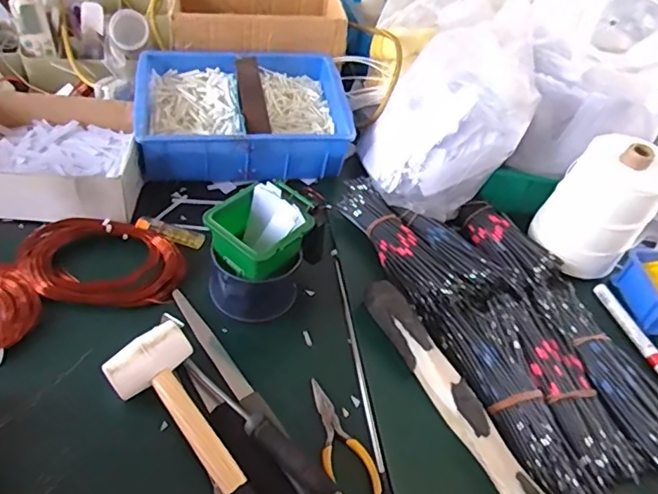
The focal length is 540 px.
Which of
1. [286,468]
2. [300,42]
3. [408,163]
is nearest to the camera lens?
[286,468]

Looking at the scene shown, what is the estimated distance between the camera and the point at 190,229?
69.5 centimetres

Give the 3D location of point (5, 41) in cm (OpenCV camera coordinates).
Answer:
(-53.6, -34.0, 85.4)

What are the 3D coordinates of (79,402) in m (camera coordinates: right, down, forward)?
(-0.232, 0.145, 0.485)

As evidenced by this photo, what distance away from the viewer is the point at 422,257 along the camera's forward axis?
2.132 ft

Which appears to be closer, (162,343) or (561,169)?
(162,343)

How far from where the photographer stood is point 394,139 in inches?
28.21

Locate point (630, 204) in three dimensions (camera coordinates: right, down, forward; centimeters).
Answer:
(34.0, -4.8, 64.1)

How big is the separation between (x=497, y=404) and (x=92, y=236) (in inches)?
19.54

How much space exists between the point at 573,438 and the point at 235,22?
0.708m

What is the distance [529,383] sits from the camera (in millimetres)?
567

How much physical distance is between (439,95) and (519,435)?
0.406 m

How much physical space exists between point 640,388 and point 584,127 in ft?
1.000

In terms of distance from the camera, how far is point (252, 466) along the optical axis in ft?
1.515

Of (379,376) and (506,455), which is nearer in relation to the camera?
(506,455)

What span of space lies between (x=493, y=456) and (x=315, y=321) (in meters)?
0.224

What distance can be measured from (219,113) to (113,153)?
0.161 metres

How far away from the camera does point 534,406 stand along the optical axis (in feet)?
1.788

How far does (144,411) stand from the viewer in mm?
510

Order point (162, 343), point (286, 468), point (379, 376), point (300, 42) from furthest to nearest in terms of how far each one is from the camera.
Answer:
point (300, 42) > point (379, 376) > point (162, 343) > point (286, 468)

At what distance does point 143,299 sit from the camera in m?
0.599

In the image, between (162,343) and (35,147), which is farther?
(35,147)

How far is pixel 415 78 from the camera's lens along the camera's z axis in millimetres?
707
